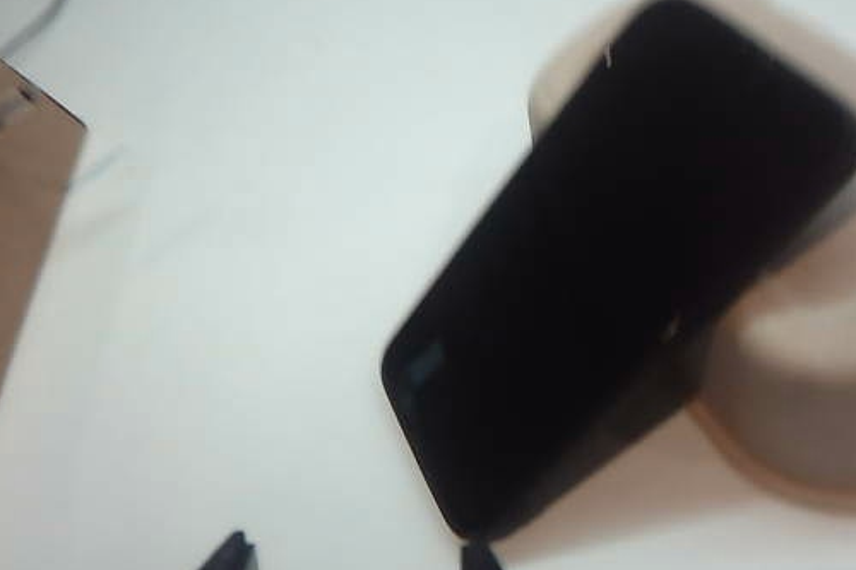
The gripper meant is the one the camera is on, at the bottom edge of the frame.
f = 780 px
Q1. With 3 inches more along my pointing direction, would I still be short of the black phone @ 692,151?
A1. yes

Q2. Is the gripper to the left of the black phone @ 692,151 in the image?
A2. yes

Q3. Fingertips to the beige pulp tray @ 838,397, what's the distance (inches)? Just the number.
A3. 5.2

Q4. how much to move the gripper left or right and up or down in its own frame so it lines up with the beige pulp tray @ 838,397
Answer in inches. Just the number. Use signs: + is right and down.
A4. 4.0, 1.6

